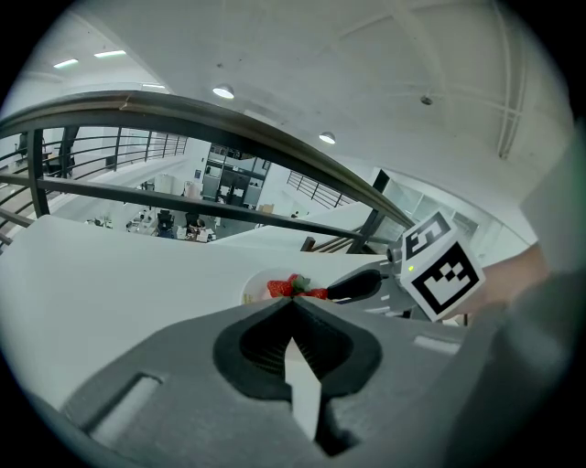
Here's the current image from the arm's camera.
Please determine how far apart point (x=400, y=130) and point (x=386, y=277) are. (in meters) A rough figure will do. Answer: roughly 4.6 metres
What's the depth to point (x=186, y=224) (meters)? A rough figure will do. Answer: roughly 4.2 metres
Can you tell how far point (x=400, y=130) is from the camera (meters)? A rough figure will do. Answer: roughly 2.6 metres
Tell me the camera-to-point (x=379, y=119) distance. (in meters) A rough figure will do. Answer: roughly 2.9 metres
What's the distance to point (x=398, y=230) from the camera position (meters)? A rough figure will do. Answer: roughly 4.7 metres
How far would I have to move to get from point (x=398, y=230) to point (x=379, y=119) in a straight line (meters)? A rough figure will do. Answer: roughly 4.0 metres
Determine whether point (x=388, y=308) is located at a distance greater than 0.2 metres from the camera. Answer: no
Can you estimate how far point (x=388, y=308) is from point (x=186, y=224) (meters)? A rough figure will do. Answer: roughly 5.7 metres
